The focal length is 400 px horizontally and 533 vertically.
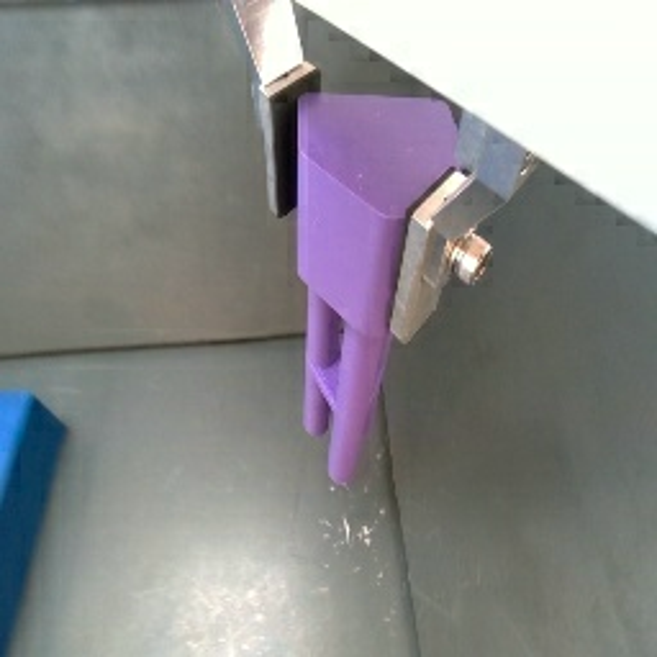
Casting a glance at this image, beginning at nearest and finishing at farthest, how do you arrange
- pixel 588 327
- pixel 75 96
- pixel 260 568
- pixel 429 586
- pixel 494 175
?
1. pixel 494 175
2. pixel 588 327
3. pixel 429 586
4. pixel 260 568
5. pixel 75 96

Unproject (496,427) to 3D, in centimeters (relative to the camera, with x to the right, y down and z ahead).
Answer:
(11.6, 4.8, 26.4)

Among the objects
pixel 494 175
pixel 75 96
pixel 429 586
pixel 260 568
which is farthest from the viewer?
pixel 75 96

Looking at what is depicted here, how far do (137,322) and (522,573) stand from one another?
0.33 meters

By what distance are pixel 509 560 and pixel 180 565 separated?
22.4 cm

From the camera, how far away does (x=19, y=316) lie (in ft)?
1.16

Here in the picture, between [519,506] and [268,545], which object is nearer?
[519,506]

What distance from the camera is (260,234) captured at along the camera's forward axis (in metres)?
0.35

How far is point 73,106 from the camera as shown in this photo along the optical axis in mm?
320

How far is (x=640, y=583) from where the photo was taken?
19.6 centimetres

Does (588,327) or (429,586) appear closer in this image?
(588,327)

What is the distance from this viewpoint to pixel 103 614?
0.919 ft

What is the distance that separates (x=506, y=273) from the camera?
0.29 m

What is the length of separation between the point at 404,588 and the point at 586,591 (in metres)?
0.12

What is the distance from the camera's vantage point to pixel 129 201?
0.34 m

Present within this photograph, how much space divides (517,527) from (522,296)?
114 millimetres

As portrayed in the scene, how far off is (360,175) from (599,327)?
0.637 feet

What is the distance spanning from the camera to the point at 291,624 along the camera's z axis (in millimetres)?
278

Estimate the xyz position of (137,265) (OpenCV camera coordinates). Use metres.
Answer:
(-0.159, -0.043, 0.347)

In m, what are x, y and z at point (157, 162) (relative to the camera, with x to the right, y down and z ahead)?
(-0.135, -0.105, 0.331)

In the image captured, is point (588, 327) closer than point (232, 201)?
Yes

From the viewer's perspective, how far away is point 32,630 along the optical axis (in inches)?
10.87

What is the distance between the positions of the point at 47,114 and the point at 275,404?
0.839ft
